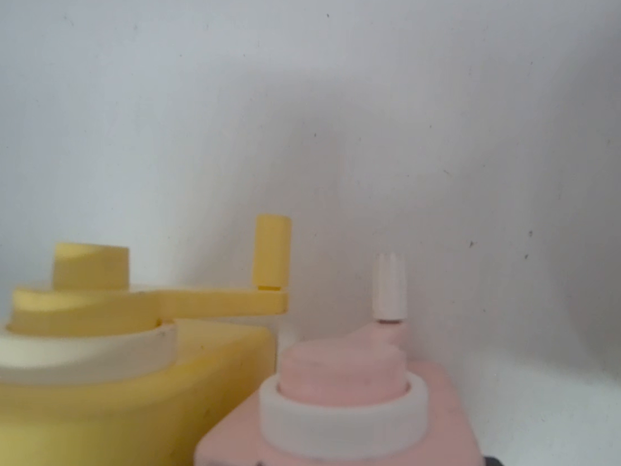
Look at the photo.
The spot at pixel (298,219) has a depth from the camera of 14.3 centimeters.
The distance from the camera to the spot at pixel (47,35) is 16.9 centimeters.
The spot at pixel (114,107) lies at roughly 16.1 centimeters from the camera.
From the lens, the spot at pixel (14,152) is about 16.8 centimeters away.
